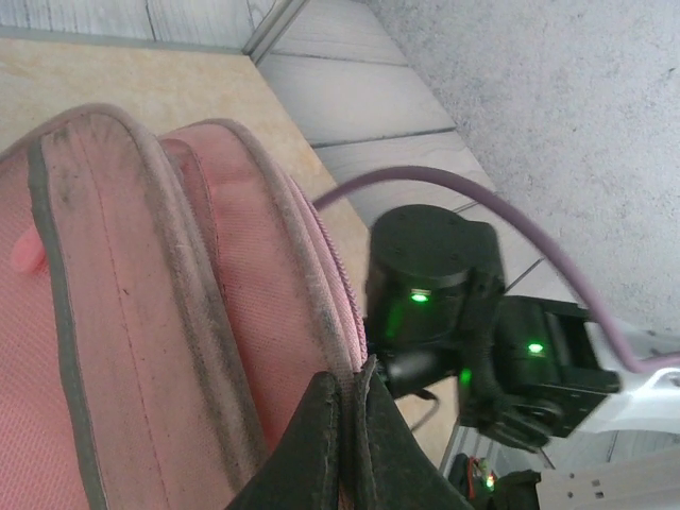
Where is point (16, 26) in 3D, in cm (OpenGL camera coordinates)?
(-31.7, 22.6, -40.9)

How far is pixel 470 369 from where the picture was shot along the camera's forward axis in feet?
0.705

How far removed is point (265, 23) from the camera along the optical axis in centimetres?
68.7

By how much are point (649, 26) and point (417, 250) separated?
1.787 ft

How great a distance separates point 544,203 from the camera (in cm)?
66.2

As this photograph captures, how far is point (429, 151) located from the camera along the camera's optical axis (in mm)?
731

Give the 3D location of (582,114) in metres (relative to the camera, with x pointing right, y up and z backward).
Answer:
(0.349, 0.199, -0.585)

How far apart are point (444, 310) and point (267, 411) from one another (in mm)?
124

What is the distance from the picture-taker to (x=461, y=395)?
0.734 feet

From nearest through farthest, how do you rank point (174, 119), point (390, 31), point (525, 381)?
point (525, 381)
point (174, 119)
point (390, 31)

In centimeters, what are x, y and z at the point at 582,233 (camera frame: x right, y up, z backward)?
(37.9, 3.3, -63.7)

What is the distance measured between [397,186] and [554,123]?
26.6 cm

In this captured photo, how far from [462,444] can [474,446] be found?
3.0 centimetres

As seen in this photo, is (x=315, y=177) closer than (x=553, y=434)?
No

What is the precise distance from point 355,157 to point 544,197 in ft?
1.058

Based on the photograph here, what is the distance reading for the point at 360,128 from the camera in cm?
74.8

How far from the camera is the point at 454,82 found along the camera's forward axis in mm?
702

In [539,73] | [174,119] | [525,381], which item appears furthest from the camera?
[539,73]

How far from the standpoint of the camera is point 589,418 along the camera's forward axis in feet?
0.742

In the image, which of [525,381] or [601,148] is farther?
[601,148]

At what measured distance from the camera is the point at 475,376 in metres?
0.213

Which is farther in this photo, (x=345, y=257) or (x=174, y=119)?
(x=345, y=257)

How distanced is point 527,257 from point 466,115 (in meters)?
0.261
